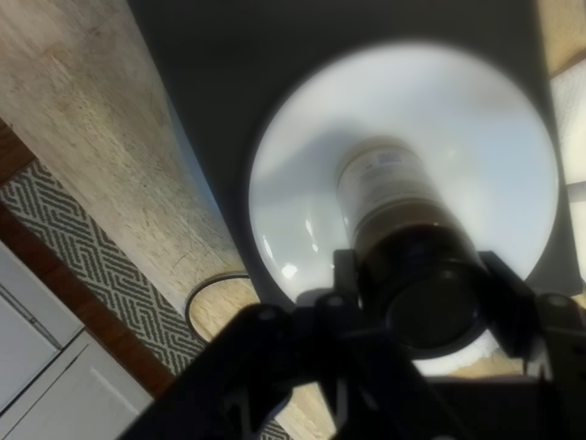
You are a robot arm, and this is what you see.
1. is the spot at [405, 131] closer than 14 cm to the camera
nope
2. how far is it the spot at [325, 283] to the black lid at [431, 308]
13.8 cm
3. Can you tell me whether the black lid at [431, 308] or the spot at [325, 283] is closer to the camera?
the black lid at [431, 308]
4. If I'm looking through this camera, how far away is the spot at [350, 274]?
14.3 cm
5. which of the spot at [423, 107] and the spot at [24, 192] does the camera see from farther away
the spot at [24, 192]
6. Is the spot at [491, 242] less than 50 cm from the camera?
yep
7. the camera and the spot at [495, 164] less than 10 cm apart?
nope
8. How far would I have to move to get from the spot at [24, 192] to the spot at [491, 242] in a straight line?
155.6 cm
